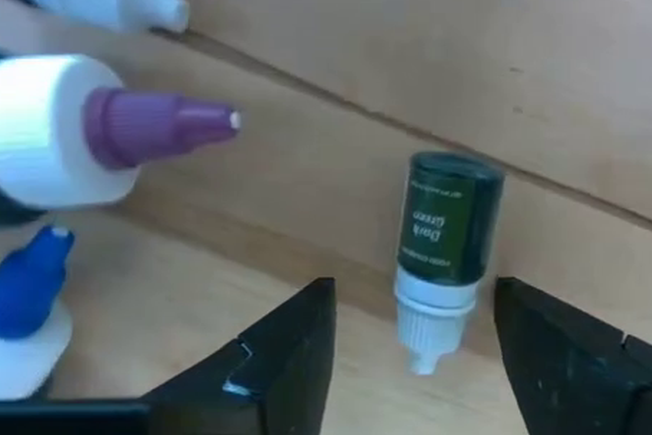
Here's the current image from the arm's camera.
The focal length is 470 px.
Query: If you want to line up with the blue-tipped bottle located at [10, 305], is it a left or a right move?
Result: Left.
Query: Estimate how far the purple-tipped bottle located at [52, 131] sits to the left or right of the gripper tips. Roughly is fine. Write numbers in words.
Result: Left three inches.
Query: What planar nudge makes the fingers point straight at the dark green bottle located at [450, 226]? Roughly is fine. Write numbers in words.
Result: Right zero inches, then up one inch.
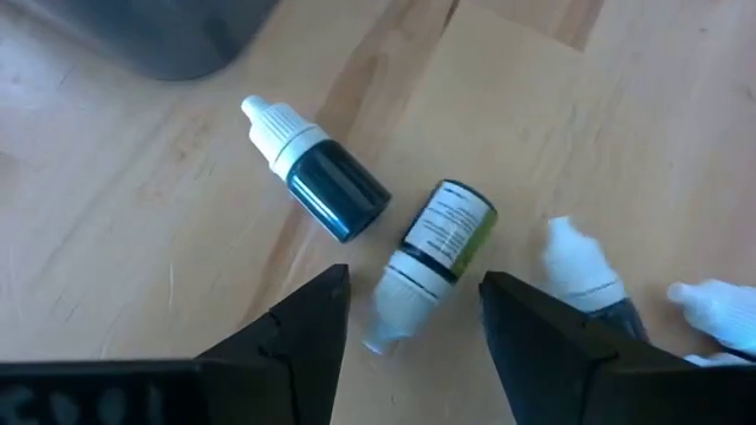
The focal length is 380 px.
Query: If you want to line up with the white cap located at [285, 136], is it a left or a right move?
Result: Left.
